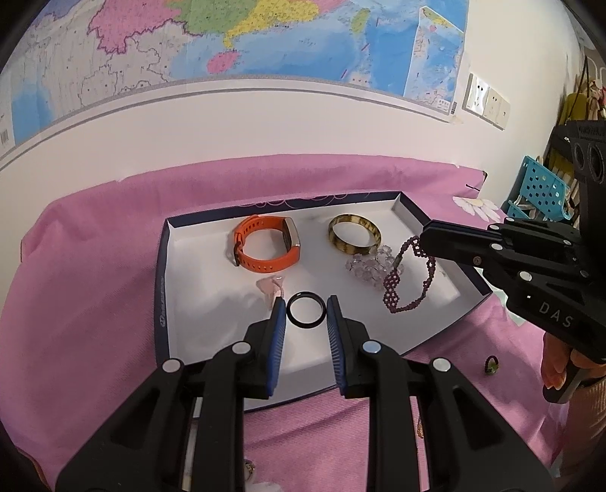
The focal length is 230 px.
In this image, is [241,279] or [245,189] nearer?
[241,279]

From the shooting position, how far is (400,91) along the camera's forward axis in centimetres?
29.2

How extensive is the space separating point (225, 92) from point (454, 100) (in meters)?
0.418

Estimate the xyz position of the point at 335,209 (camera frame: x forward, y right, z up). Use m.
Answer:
(0.277, 0.037, 0.042)

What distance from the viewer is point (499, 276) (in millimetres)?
86

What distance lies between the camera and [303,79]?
0.246 metres

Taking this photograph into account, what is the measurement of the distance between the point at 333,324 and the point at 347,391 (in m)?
0.035

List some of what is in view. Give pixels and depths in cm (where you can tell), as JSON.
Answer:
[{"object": "purple bead bracelet", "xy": [407, 280]}, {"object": "tiny green ring", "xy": [491, 365]}, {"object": "small black ring", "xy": [306, 312]}, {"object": "white box", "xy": [166, 302], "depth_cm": 15.4}]

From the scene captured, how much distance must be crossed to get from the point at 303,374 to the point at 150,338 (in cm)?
12.4

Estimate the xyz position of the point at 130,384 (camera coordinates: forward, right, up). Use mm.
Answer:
(112, -130, -105)

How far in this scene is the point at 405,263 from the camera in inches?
9.56

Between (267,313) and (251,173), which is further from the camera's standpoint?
(251,173)

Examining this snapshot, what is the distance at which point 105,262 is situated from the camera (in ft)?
0.610

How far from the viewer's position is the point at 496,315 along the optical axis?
0.643ft

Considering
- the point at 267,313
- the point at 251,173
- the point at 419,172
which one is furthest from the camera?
the point at 419,172

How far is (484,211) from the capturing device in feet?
1.252

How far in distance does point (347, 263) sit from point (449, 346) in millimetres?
132

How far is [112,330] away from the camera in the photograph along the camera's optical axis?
138mm
